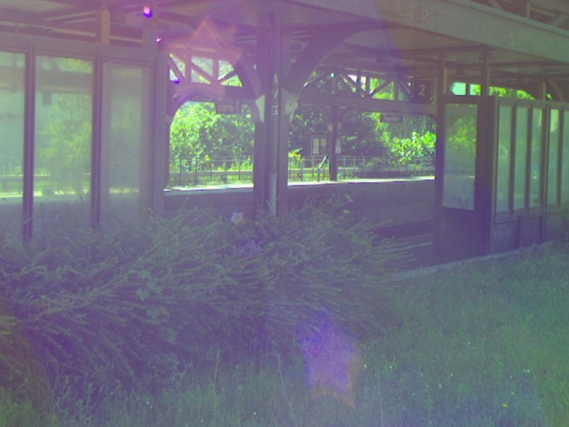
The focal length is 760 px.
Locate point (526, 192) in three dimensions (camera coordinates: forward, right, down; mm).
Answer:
(11894, 3623, -342)

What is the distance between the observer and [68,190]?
5.42 meters

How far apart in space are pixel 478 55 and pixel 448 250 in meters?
2.93

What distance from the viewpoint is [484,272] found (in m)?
8.93

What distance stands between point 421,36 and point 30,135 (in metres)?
5.95

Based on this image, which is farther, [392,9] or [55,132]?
[392,9]

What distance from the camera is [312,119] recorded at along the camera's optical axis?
1567 inches

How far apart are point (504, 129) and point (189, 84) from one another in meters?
15.0

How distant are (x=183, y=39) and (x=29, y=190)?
5.10 meters

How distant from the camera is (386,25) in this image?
8.45m

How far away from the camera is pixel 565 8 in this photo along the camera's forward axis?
1611 cm

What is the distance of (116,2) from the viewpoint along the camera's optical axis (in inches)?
279

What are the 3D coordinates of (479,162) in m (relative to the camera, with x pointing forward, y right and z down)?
(11.07, 2.74, -0.72)

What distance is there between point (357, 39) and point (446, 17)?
190 cm

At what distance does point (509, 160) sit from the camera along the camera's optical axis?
11.2 m

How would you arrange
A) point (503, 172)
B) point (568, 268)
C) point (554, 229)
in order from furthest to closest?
point (554, 229) → point (503, 172) → point (568, 268)

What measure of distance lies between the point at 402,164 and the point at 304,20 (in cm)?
3228

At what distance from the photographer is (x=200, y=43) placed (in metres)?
10.1

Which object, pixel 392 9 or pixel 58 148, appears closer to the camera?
pixel 58 148

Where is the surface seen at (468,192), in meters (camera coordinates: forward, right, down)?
(11.23, 2.62, -0.31)

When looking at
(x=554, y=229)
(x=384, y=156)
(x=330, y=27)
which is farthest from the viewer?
(x=384, y=156)

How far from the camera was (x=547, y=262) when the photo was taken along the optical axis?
9.41m

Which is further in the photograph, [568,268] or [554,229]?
[554,229]
